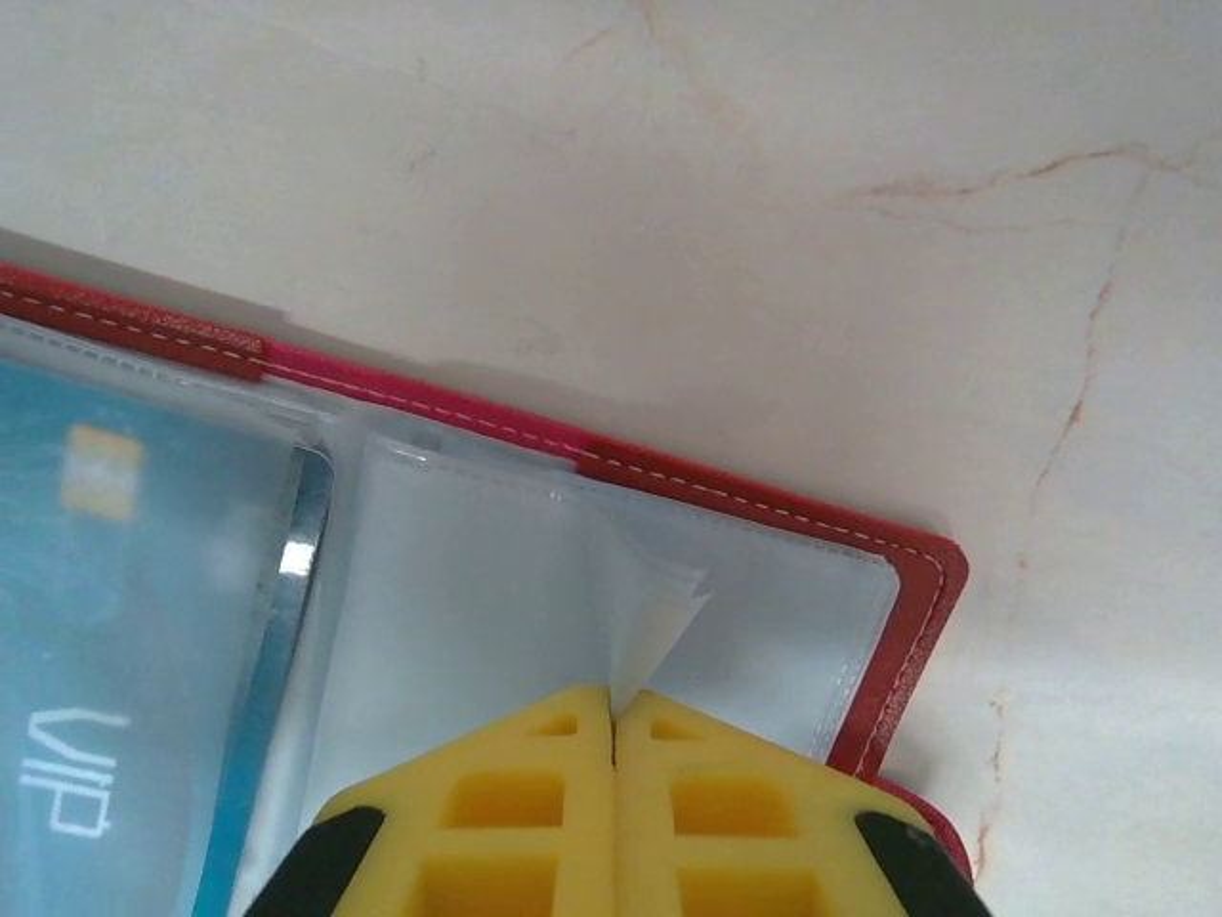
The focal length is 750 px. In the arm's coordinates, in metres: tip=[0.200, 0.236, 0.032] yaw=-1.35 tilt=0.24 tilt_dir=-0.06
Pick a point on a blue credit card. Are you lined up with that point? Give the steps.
Blue credit card: pixel (163, 526)
Spot straight below the gripper: (610, 667)
Offset right in the picture ≈ -0.060 m
Offset up in the picture ≈ 0.023 m
Picture right, in the arm's axes = (cos(yaw), sin(yaw)) = (cos(-1.35), sin(-1.35)) = (0.219, -0.976)
Picture up, in the arm's axes = (-sin(yaw), cos(yaw)) = (0.976, 0.219)
Move = offset right × picture right + offset up × picture up = -0.060 × (0.219, -0.976) + 0.023 × (0.976, 0.219) = (0.009, 0.064) m
New position = tip + move = (0.200, 0.236) + (0.009, 0.064) = (0.209, 0.300) m
Distance to move = √(0.009² + 0.064²) = 0.065 m
Lined up (within 0.02 m)? 0.065 ≥ 0.02, so no
